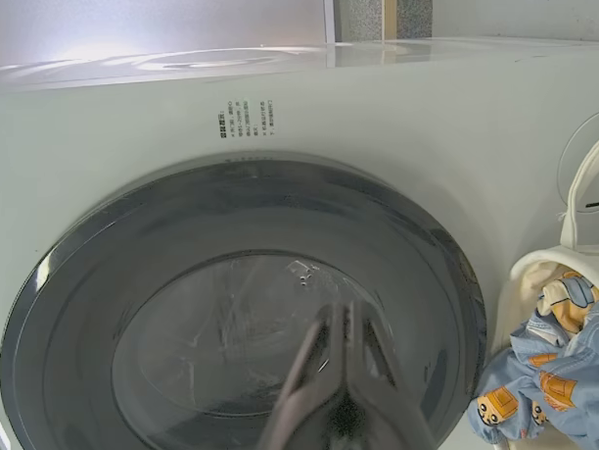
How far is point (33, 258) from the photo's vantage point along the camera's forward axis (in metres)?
0.443

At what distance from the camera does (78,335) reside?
0.453m

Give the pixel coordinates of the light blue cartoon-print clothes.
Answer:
(575,383)

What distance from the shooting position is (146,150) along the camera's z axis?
0.420 meters

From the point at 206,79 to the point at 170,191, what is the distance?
0.314ft

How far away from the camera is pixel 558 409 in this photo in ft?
1.345

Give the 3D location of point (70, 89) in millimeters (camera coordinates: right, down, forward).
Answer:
(-177, -105, 396)

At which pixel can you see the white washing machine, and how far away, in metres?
(409,110), 0.433 metres

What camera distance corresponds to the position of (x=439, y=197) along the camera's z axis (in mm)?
469

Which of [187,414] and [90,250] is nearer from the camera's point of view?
[90,250]

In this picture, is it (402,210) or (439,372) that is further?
(439,372)

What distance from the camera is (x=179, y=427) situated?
548 mm

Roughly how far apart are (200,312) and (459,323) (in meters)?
0.266

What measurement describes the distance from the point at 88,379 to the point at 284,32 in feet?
2.641

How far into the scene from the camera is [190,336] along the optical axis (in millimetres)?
508

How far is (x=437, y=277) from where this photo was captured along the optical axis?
0.458 m

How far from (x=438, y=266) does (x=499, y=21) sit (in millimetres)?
568

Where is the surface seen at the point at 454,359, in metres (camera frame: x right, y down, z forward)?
(0.168, 0.146, 0.506)

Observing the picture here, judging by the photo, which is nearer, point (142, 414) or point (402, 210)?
point (402, 210)
